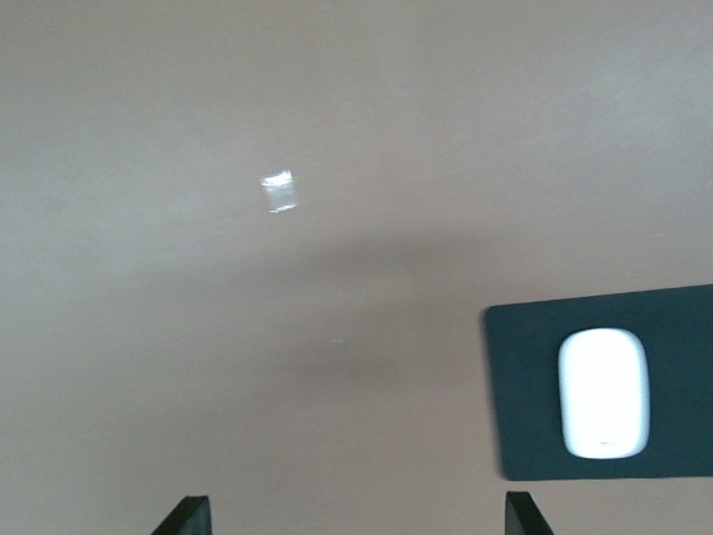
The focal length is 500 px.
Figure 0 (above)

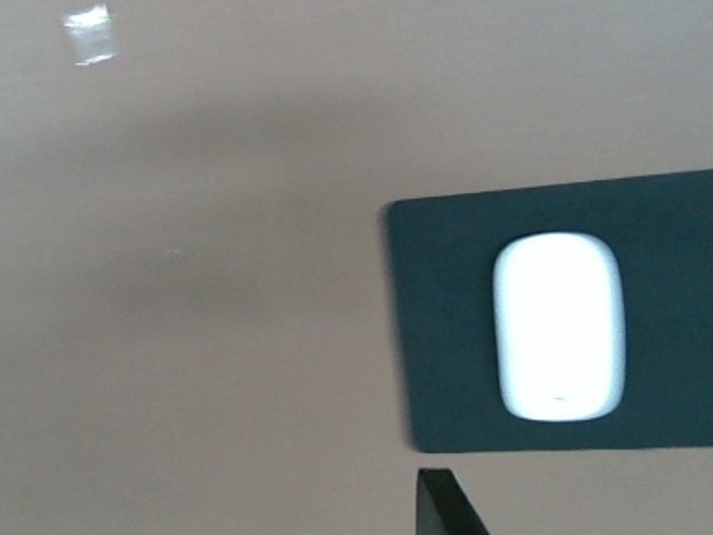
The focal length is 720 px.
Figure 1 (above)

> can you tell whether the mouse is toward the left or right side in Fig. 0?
right
